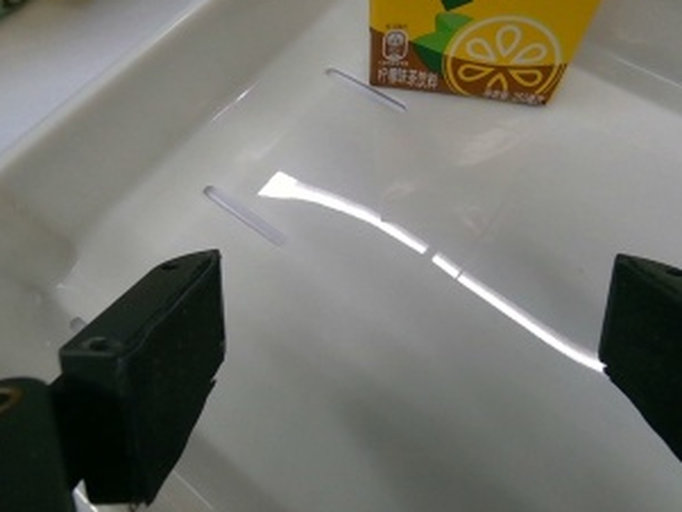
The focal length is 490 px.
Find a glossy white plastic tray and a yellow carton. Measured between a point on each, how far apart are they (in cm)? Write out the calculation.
Glossy white plastic tray: at (420, 220), depth: about 15.5 cm
Yellow carton: at (476, 30), depth: about 15.0 cm
Difference across the image: about 6.0 cm
Depth difference = 15.5 - 15.0 = 0.5 cm
Total distance = sqrt(difference across the image^2 + depth difference^2) = sqrt(6.0^2 + 0.5^2) = 6.0 cm
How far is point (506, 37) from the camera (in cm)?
15.0
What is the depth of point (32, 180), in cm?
13.4
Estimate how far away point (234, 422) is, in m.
0.133
